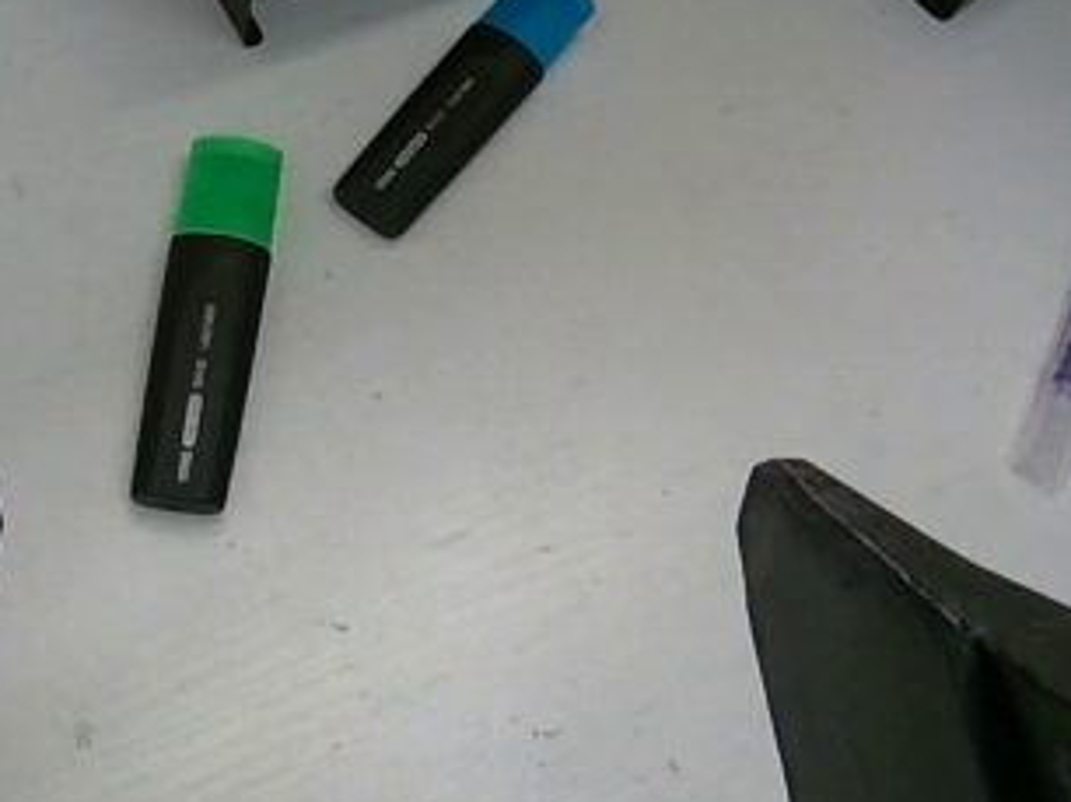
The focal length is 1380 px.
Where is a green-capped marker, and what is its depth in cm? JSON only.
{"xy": [201, 330], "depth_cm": 35.5}
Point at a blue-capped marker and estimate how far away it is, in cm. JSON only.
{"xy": [463, 103], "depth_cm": 40.2}
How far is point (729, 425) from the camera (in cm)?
38.6
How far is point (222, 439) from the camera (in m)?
0.348
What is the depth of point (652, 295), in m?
0.401
